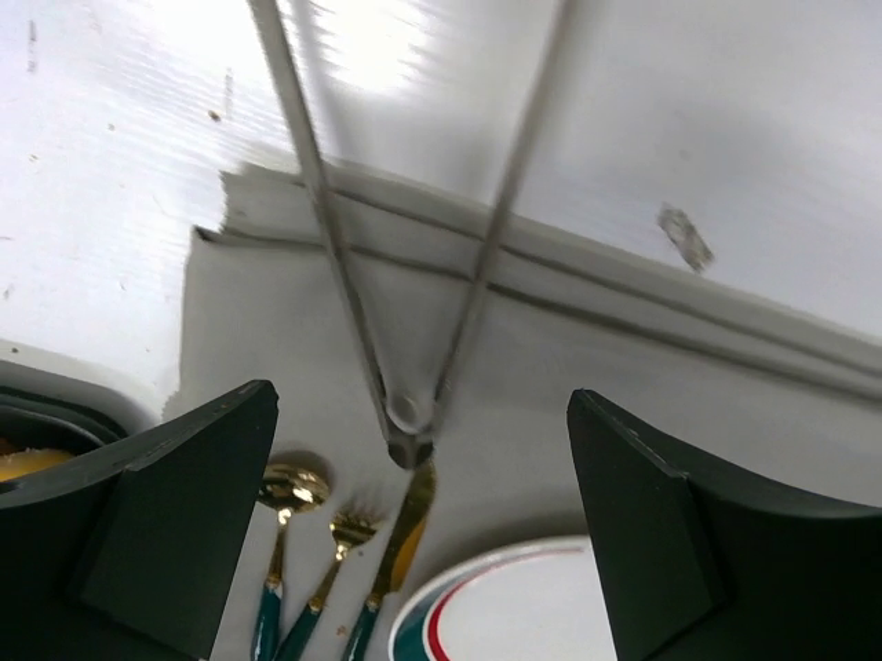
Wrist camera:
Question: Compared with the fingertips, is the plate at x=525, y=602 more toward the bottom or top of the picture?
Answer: The plate at x=525, y=602 is closer to the bottom edge than the fingertips.

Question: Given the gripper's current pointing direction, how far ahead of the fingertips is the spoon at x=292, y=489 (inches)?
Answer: Looks like 1.0 in.

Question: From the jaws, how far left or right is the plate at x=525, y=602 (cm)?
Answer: Around 5.4 cm right.

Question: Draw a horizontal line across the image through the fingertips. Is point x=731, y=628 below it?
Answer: Yes.

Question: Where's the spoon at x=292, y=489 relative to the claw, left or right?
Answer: Should be left.

